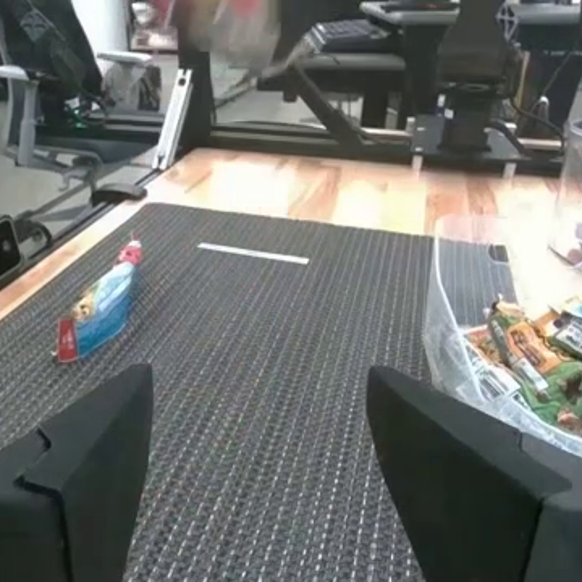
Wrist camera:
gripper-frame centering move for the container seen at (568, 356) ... Right: 16.9 centimeters, then down: 6.7 centimeters
